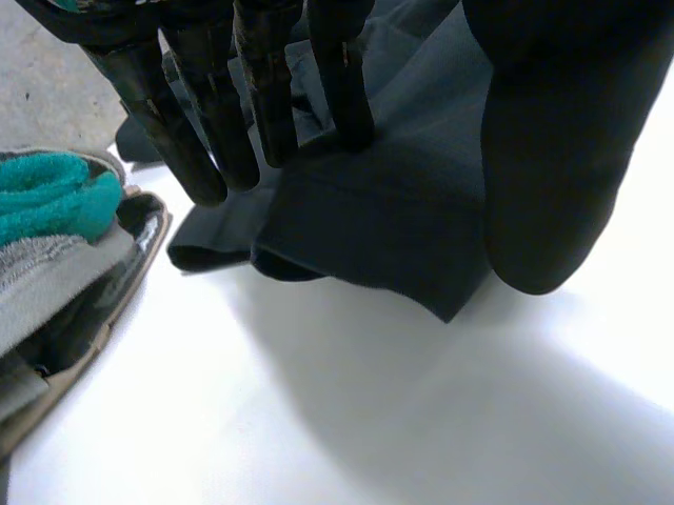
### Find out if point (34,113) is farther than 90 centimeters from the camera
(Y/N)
N

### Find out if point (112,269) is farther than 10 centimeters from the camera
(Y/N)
Y

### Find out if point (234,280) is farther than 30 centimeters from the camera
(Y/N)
N

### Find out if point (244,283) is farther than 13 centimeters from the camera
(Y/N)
Y

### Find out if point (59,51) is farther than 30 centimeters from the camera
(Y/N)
Y

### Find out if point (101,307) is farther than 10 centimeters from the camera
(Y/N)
Y

